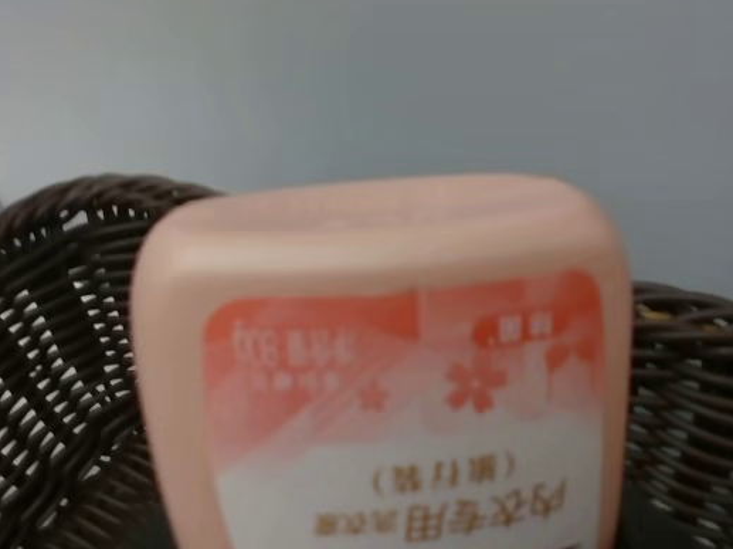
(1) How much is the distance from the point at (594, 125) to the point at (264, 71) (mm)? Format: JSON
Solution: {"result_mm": 165}
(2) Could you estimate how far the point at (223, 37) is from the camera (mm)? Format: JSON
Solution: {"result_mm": 429}
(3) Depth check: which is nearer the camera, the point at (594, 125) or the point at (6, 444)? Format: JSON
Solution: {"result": "point at (6, 444)"}
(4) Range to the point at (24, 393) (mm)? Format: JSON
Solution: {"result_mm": 324}
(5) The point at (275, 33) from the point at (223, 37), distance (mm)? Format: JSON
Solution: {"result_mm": 30}
